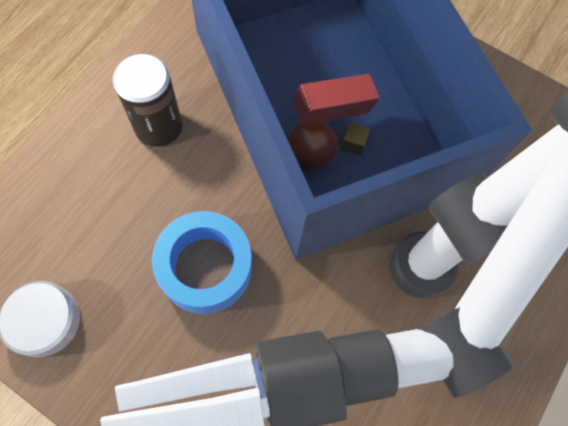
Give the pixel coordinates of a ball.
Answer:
[313,145]

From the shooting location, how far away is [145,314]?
0.654 meters

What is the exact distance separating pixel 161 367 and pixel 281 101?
39.0 cm

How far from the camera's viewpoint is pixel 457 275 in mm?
689

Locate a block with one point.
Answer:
(335, 99)

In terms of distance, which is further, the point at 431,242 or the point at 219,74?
the point at 219,74

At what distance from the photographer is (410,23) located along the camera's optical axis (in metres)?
0.701

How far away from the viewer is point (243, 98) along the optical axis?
2.057 ft

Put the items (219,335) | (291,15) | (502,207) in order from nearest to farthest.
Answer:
(502,207) → (219,335) → (291,15)

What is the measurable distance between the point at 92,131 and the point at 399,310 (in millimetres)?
472

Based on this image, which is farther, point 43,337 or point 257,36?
point 257,36

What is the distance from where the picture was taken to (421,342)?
46.9cm

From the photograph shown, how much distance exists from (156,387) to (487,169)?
44.9cm

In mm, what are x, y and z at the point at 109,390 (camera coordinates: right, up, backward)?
(-202, -206, -623)

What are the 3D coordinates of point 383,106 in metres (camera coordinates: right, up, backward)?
(0.142, 0.152, -0.767)

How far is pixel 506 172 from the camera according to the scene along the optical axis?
460 millimetres

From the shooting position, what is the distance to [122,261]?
0.676m

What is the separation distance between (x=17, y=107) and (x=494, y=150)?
1.452 metres

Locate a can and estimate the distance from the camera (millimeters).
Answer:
[148, 99], 622 millimeters

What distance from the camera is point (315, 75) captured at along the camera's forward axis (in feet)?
2.558
